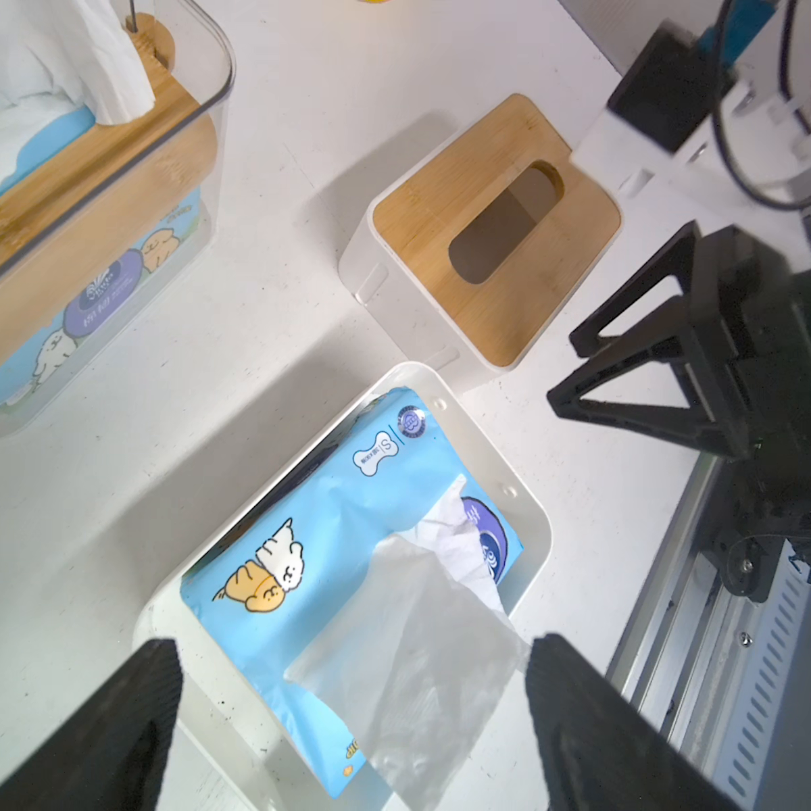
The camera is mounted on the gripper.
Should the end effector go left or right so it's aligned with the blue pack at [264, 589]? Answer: Left
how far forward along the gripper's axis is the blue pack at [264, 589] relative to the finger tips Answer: 2.6 inches
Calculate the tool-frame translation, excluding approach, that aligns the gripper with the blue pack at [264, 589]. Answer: 1.5 inches to the left; 2.2 inches down
